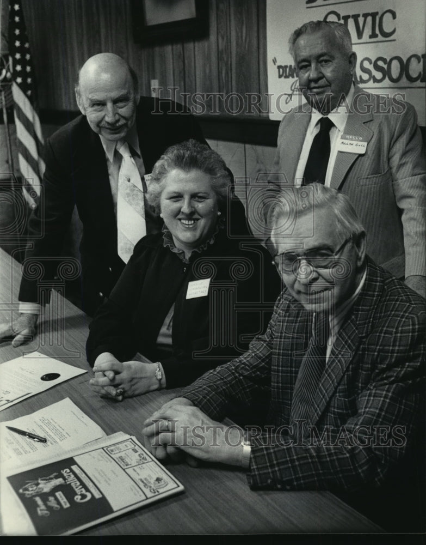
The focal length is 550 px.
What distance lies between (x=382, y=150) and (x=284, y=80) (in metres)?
0.35

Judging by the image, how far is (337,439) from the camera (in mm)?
1442

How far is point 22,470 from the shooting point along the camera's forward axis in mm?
1445

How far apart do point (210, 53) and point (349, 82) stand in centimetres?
43

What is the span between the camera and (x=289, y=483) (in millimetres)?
1317

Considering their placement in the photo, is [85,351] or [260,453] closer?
[260,453]

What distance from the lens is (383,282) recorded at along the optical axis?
4.81 feet

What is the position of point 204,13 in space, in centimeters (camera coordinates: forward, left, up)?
(167, 2, 78)

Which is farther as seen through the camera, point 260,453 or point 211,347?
point 211,347

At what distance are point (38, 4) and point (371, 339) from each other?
4.87 ft

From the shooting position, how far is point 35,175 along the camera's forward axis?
1833 mm

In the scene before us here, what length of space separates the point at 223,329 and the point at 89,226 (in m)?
0.56

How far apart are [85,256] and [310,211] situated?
807 millimetres

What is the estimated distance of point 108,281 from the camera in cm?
186

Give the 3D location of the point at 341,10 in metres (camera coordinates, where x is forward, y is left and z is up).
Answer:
(1.57, -0.37, 0.74)

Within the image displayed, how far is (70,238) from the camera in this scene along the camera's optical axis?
6.05ft

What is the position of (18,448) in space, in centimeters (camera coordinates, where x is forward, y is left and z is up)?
(154, 54, -49)

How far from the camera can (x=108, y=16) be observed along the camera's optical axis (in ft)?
5.73

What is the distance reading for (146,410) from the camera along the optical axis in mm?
1608

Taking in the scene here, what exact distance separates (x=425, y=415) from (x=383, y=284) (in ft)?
1.31
